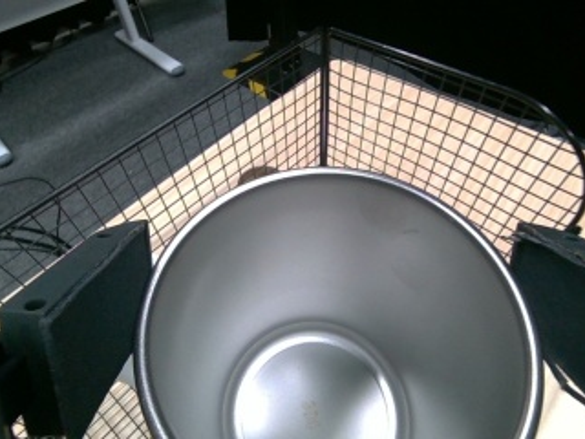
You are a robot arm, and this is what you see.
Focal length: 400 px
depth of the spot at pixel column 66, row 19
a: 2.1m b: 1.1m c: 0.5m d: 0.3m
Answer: a
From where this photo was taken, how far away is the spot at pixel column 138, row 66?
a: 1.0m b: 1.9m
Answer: b
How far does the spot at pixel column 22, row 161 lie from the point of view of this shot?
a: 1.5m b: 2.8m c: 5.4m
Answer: a
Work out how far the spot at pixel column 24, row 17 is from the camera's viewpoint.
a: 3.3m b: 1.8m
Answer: b
